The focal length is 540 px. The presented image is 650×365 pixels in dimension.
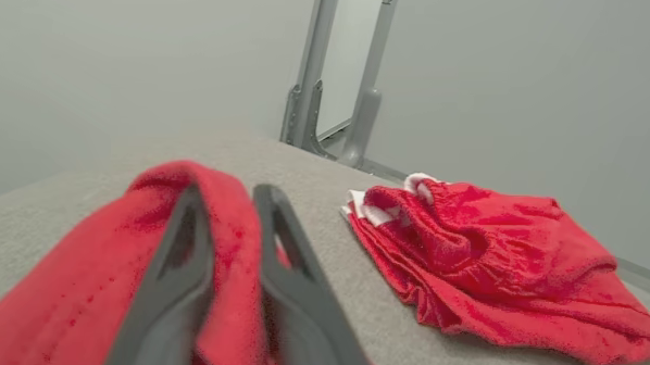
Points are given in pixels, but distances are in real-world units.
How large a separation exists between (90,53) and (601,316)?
2.046 feet

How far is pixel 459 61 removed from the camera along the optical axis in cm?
94.3

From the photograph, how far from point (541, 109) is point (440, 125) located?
168 mm

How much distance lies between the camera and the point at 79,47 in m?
0.638

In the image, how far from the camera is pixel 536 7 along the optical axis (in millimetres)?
856

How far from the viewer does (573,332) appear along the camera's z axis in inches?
12.22

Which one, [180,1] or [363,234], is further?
[180,1]

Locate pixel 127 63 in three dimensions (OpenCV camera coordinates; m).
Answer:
(-0.282, -0.170, 0.719)

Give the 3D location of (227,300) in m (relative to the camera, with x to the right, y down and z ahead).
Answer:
(-0.014, 0.017, 0.075)

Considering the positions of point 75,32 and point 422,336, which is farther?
point 75,32

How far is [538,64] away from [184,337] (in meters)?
0.915

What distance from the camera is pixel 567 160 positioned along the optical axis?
0.914 meters

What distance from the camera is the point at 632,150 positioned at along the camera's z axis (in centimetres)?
87.0

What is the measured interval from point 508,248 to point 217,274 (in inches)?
10.99

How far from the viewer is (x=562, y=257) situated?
33.7 centimetres

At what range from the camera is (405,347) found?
0.284 metres

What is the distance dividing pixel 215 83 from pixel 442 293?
2.306ft

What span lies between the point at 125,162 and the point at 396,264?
219 mm

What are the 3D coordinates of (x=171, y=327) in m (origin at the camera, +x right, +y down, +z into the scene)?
(-0.021, 0.019, 0.069)

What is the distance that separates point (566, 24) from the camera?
0.846 meters

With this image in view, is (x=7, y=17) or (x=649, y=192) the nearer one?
(x=7, y=17)

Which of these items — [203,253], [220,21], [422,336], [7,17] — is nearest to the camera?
[203,253]

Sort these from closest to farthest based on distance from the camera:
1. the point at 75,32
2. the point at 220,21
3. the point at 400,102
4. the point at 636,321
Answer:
the point at 636,321 → the point at 75,32 → the point at 220,21 → the point at 400,102
